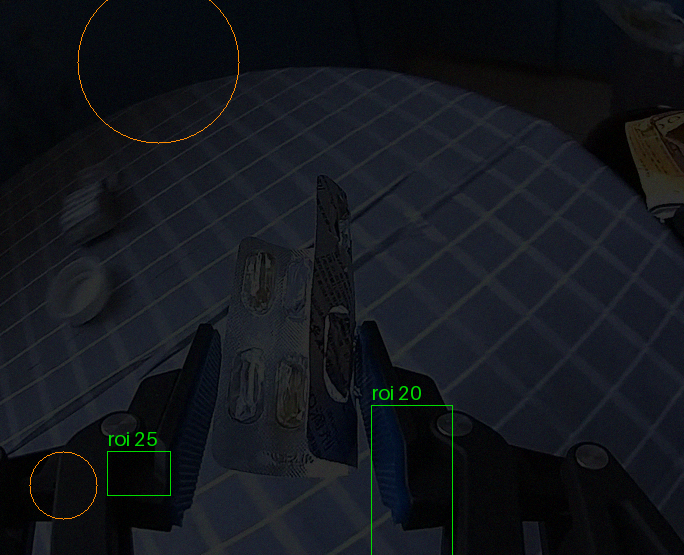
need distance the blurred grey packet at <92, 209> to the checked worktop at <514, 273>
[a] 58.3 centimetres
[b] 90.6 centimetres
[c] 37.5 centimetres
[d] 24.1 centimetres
d
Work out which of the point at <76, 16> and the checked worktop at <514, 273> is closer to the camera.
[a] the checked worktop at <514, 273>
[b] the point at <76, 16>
a
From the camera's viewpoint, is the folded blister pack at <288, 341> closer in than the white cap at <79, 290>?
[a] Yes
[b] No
a
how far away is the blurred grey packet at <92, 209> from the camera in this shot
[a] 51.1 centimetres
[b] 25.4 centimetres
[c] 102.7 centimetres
b
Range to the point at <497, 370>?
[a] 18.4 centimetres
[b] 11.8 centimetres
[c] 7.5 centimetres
a
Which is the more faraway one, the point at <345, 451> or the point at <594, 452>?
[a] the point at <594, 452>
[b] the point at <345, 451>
b
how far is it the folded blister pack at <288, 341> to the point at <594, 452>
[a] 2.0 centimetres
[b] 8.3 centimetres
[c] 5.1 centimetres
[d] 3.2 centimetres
b
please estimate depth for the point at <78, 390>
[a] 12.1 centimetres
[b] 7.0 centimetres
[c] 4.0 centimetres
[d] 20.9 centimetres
d
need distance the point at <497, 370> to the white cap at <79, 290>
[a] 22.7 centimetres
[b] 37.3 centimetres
a
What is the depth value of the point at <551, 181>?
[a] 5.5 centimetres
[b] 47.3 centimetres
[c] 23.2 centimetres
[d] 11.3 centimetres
c
